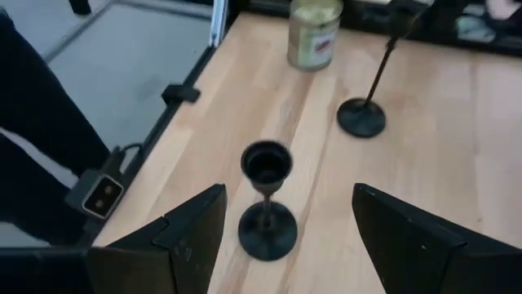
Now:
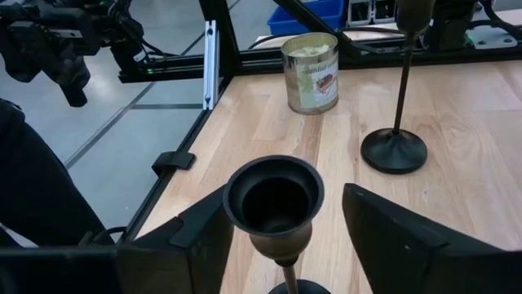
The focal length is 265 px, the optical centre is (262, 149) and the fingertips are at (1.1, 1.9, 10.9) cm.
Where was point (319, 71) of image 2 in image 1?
[319, 37]
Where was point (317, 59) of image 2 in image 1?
[320, 25]
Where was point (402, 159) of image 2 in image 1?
[365, 127]
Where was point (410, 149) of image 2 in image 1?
[373, 120]
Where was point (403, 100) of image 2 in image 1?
[379, 78]
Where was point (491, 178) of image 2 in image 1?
[422, 151]
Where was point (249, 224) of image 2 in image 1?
[250, 176]
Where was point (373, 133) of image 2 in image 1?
[349, 101]
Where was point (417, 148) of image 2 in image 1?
[378, 120]
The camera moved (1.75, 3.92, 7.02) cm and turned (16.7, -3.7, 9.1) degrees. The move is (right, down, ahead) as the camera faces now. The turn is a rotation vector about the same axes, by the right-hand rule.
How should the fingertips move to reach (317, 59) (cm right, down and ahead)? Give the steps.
In image 1: (320, 25)
Lens distortion: small
Without the rotation = (320, 25) rotated by (-16.7, 3.7, -9.1) degrees = (319, 101)
Parallax in y = 101 − 59 = 42 px
Pixels from centre = 101 − 149 = -48 px
Depth = (focal length × move down − pixels from centre × move ahead) ÷ parallax = (265 × 3.92 − (-48) × 7.02) ÷ 42 = (1038.8 − (-336.96)) ÷ 42 = 1375.76 ÷ 42 = 32.8 cm
Right of the camera = (x − centre x) × depth ÷ focal length = (317 − 262) × 32.8 ÷ 265 = 6.8 cm
Down from the camera = (y − centre y) × depth ÷ focal length = (59 − 149) × 32.8 ÷ 265 = -11.1 cm
From the fingertips = (right, down, depth) − fingertips = (6.8, -11.1, 32.8) − (1.1, 1.9, 10.9) = (5.7, -13.0, 21.9) cm
Between the fingers? no
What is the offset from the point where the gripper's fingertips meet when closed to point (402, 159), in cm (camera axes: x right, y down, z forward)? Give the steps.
In image 1: (365, 127)
Lens distortion: small
Without the rotation = (365, 127) rotated by (-16.7, 3.7, -9.1) degrees = (388, 187)
Parallax in y = 187 − 159 = 28 px
Pixels from centre = 187 − 149 = 38 px
Depth = (focal length × move down − pixels from centre × move ahead) ÷ parallax = (265 × 3.92 − 38 × 7.02) ÷ 28 = (1038.8 − 266.76) ÷ 28 = 772.04 ÷ 28 = 27.6 cm
Right of the camera = (x − centre x) × depth ÷ focal length = (402 − 262) × 27.6 ÷ 265 = 14.6 cm
Down from the camera = (y − centre y) × depth ÷ focal length = (159 − 149) × 27.6 ÷ 265 = 1.0 cm
From the fingertips = (right, down, depth) − fingertips = (14.6, 1.0, 27.6) − (1.1, 1.9, 10.9) = (13.5, -0.9, 16.7) cm
Between the fingers? no
